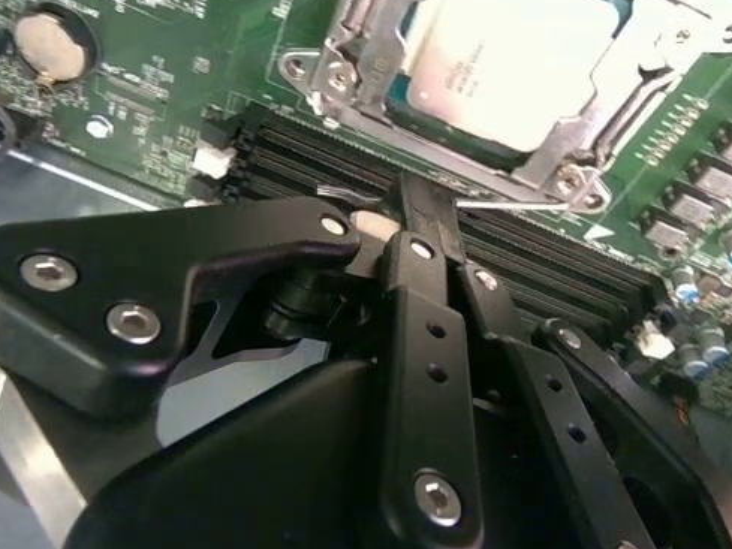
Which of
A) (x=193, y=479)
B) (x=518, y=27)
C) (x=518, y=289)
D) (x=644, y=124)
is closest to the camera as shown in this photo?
(x=193, y=479)

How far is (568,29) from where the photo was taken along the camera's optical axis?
135 millimetres

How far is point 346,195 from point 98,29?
0.09 meters

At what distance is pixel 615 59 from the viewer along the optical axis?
13.8cm

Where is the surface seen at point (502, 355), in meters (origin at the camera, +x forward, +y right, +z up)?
(0.101, 0.023, -0.014)

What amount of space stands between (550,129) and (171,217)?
0.10 m

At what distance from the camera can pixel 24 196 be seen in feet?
0.60

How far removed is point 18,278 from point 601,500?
0.07 meters

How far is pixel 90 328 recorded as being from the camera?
0.07 metres

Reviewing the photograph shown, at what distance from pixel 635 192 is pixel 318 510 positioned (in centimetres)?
14.4

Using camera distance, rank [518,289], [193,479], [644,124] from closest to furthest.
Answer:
[193,479]
[644,124]
[518,289]

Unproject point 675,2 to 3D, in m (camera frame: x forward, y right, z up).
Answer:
(0.130, 0.071, 0.063)

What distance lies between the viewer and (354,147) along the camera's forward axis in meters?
0.18

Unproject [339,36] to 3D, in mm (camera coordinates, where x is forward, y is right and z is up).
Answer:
(148, -7, 61)

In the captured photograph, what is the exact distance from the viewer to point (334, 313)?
4.53 inches

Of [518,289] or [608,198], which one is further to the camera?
[518,289]

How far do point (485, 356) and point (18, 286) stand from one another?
0.07 meters

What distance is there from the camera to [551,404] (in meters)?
0.09

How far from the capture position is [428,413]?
0.246 feet

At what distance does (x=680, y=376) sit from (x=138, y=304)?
8.29 inches

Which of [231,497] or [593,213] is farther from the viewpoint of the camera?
[593,213]

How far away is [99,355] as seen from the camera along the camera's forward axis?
2.56 inches

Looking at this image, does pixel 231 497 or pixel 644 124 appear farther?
pixel 644 124
